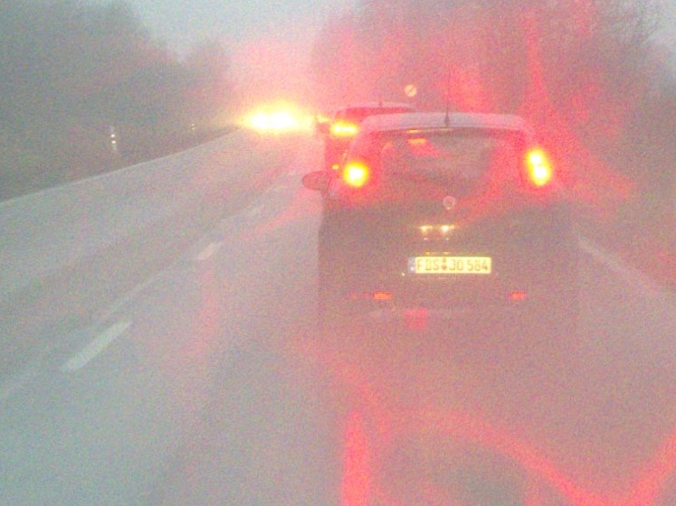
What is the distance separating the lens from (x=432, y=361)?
1868 cm

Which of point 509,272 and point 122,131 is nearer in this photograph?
point 509,272

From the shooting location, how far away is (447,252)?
18645 millimetres

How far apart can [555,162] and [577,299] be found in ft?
2.74

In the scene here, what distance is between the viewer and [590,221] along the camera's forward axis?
61.1 ft

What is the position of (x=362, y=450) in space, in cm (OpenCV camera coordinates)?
(15, 119, 1880)

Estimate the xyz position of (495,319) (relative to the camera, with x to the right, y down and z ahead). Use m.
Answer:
(0.95, 0.40, 18.65)

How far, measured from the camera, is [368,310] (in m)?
18.6

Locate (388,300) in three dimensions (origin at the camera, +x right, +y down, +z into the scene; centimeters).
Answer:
(31, 28, 1867)

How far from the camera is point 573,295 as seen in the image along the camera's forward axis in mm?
18655

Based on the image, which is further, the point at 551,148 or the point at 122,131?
the point at 122,131

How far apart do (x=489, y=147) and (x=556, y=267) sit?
2.77 ft

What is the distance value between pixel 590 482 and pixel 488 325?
113 centimetres

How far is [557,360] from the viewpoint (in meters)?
18.6

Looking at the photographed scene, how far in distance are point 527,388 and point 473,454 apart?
51 cm

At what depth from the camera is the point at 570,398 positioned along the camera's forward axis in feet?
61.2

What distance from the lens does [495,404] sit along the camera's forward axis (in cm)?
1866

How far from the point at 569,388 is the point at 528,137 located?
1525 mm

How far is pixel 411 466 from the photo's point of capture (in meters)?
18.8

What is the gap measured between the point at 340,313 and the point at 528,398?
4.07 feet
